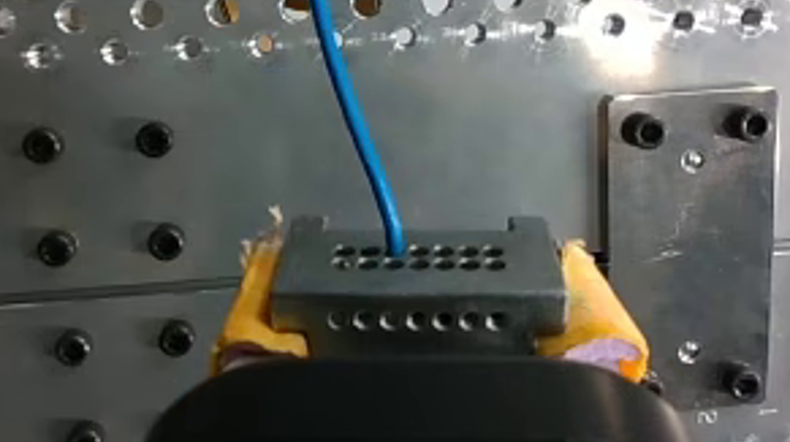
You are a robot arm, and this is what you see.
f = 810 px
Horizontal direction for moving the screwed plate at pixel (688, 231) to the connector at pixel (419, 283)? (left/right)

left

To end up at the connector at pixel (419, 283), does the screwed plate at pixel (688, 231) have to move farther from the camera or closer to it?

closer

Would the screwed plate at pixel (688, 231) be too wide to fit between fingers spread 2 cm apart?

Yes

